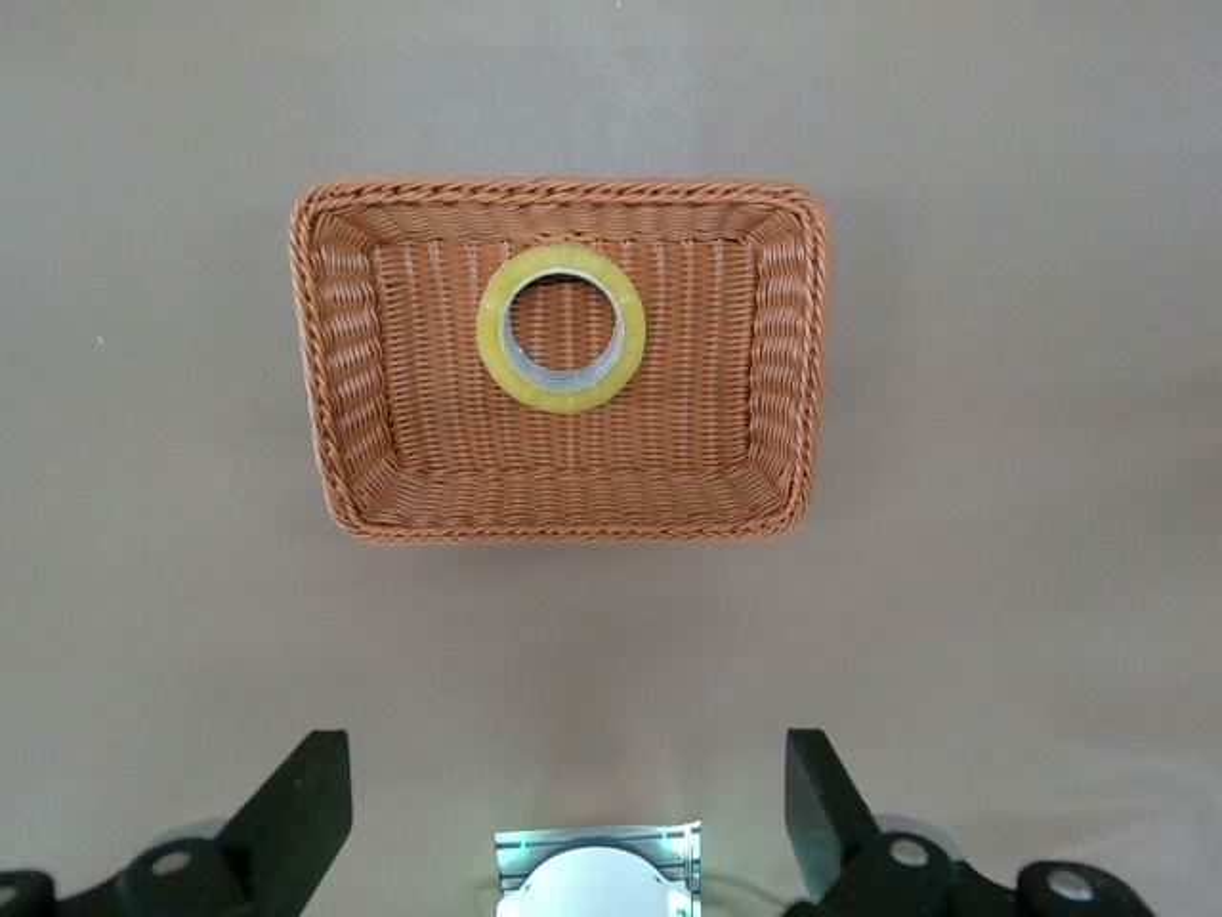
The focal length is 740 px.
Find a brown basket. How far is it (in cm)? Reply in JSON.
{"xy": [701, 449], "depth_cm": 57.4}
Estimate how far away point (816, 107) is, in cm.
50.5
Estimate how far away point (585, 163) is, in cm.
51.1
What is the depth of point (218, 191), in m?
0.507
